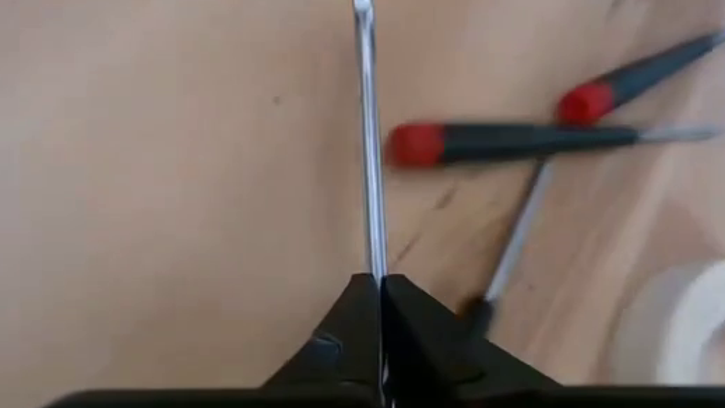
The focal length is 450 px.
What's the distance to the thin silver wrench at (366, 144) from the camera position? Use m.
I'd estimate 0.13 meters.
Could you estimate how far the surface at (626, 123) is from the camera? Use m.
That's 0.18 meters.
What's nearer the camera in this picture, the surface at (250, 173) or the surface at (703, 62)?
The surface at (250, 173) is closest.
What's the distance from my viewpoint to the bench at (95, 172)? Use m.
Depth: 0.11 meters.
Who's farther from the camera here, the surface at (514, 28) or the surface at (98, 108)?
The farther one is the surface at (514, 28).
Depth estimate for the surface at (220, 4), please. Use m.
Close to 0.13 meters.
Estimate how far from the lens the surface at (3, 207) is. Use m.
Close to 0.10 meters.
